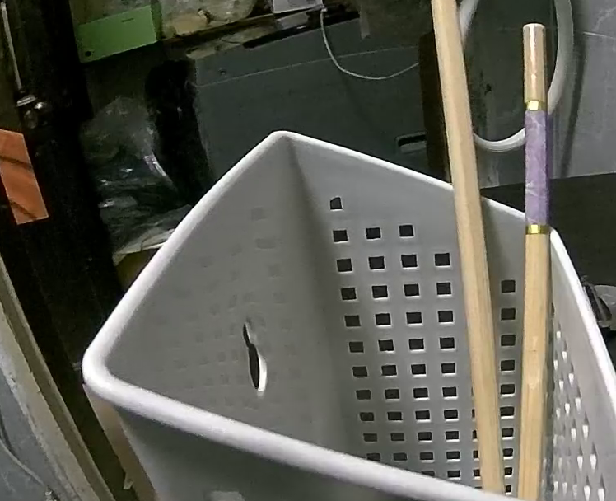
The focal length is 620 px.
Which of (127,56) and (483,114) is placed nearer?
(483,114)

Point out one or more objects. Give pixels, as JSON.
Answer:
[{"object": "white perforated basket", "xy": [221, 288]}, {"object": "purple band", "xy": [534, 156]}]

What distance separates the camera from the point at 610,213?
1.671ft

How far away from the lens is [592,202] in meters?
0.534

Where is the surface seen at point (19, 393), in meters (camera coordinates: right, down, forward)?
(-0.458, 0.193, 0.871)

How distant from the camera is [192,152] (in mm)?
1728

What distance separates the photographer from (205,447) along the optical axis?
84 mm

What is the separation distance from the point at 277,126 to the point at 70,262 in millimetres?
780

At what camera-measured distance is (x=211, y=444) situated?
0.084 meters

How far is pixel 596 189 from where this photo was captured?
1.832ft

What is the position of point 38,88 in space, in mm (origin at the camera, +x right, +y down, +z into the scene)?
(-687, -438, 1426)

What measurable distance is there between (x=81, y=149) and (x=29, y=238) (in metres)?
0.274

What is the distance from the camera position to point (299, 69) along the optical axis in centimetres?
109.9

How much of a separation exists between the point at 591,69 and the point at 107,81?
1.546 m

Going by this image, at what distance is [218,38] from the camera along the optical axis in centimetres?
184.4

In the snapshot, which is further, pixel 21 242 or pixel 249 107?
pixel 249 107

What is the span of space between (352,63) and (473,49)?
34.6 cm

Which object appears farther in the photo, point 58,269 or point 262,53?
point 58,269
